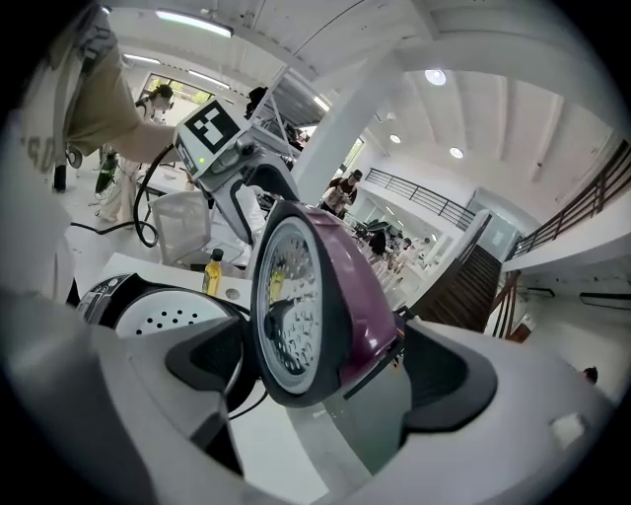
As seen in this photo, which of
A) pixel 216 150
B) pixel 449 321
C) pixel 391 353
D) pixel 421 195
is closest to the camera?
pixel 216 150

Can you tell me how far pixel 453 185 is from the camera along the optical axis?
4146 millimetres

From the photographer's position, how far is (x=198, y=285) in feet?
1.490

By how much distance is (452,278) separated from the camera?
1.682 meters

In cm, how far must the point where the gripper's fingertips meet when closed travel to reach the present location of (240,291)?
56.9

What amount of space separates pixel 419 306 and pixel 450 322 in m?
0.942

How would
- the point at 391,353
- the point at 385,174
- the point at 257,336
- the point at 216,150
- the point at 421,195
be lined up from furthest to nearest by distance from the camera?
the point at 385,174
the point at 421,195
the point at 391,353
the point at 257,336
the point at 216,150

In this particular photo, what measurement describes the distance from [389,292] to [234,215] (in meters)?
2.948

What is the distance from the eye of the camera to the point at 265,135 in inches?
38.22

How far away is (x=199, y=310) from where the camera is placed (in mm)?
262

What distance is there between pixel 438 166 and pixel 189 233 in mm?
7422

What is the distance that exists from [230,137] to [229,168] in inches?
1.54

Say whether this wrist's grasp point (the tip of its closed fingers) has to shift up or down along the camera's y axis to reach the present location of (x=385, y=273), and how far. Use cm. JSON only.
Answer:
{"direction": "down", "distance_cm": 51.4}

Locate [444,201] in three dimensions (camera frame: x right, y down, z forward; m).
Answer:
(4.629, -1.739, 4.455)

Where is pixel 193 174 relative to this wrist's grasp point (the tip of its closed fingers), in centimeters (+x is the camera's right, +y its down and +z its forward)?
(-14.7, -14.4, 3.1)

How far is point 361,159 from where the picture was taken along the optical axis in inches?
254.37

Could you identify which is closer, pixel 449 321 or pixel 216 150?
pixel 216 150

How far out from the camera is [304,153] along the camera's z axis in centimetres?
99.8

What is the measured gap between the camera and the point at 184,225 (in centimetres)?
71.2

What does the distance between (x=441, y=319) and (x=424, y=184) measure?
17.155 ft

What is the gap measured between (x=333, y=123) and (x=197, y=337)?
1191 millimetres

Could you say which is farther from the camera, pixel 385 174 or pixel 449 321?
pixel 385 174

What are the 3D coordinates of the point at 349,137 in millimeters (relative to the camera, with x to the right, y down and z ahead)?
(216, -815, 934)

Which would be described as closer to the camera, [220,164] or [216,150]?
[216,150]

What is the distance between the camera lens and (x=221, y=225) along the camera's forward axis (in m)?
1.224

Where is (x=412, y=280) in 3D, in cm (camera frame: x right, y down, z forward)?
(162.2, 56.9, 233.0)

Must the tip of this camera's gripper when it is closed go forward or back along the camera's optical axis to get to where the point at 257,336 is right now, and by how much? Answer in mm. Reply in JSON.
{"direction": "forward", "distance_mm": 131}
